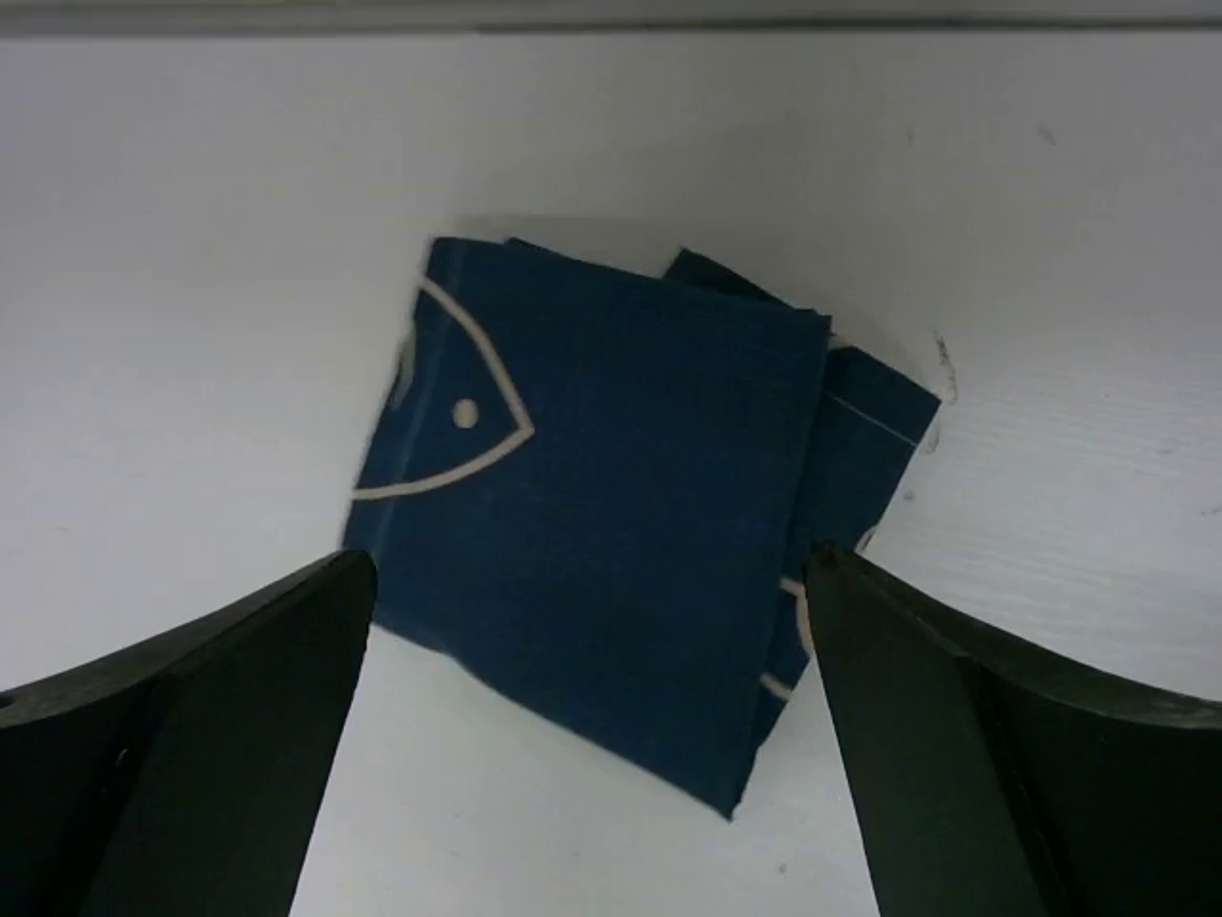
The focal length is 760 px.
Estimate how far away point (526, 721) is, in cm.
32.9
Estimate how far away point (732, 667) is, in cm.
27.5
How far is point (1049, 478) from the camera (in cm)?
26.5
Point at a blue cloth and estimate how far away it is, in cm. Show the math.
Position in the image: (575, 501)
Opposite edges: (535, 710), (630, 275)
Apparent size = √((630 - 535)² + (710 - 275)²) = 445 px
Real size ≈ 17.8 cm
Depth = focal length · real size / apparent size = 760 · 17.8 / 445 = 30.4 cm
